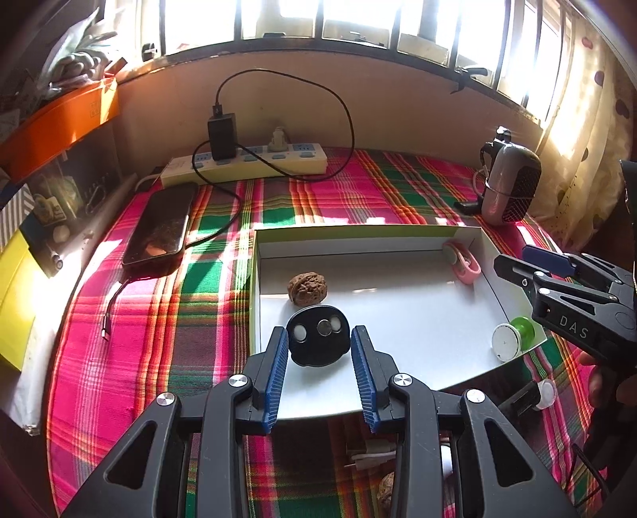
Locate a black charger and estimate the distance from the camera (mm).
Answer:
(222, 137), 296 mm

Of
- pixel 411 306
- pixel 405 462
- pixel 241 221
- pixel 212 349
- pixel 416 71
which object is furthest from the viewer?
pixel 416 71

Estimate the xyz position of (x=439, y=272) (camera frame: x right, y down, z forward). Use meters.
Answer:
(0.122, 0.002, 0.226)

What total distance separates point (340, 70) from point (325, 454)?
0.51 meters

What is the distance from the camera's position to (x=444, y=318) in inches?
7.58

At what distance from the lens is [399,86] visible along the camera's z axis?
13.69 inches

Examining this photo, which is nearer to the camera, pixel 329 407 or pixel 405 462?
pixel 405 462

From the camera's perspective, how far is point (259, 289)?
0.648 ft

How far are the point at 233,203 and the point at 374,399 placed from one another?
0.28m

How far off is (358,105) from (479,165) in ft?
1.16

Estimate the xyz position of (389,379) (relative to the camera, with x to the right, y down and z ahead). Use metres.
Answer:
(0.025, 0.038, 0.078)

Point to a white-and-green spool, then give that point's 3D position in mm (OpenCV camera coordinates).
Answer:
[511,339], at (158, 56, 149)

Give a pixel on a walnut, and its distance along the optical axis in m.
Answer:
[307,289], 0.175 m

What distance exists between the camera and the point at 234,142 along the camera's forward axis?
31.1 cm

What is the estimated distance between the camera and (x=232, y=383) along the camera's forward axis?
0.07 metres

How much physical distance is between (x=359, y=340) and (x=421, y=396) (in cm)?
4.0

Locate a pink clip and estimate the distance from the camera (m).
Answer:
[462, 261], 0.216 m

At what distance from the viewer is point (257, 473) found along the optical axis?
0.11m

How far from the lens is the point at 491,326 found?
0.19 meters

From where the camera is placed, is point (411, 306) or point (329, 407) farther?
point (411, 306)

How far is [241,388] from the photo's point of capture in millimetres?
69

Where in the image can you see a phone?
(159,231)
